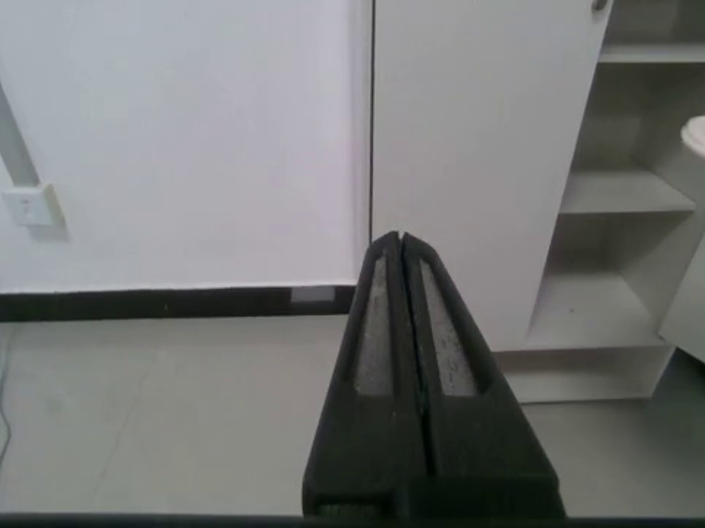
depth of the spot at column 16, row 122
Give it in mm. 742 mm
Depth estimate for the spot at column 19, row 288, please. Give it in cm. 89.6 cm
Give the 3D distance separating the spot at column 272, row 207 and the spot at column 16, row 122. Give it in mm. 411 mm
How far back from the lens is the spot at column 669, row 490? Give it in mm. 690 mm
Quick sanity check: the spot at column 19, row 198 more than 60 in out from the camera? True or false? False
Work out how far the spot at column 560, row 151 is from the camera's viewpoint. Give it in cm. 54.0 cm
